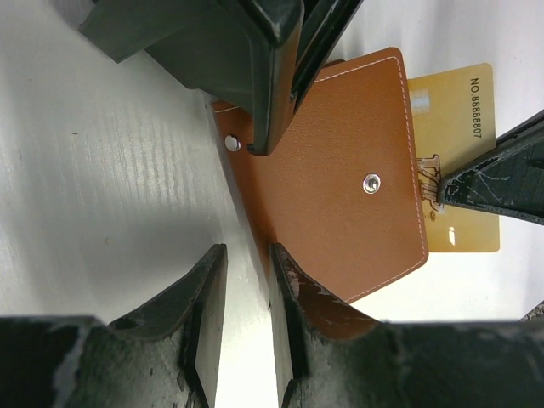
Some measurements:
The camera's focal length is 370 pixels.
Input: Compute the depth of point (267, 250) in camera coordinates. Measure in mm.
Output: It's roughly 151 mm from the lens.
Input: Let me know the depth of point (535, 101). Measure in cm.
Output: Maybe 29.3 cm.
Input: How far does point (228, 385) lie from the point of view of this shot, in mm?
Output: Its depth is about 164 mm.
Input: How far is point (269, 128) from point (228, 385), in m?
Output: About 0.123 m apart.
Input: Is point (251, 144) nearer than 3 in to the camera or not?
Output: No
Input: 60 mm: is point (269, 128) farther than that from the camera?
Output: Yes
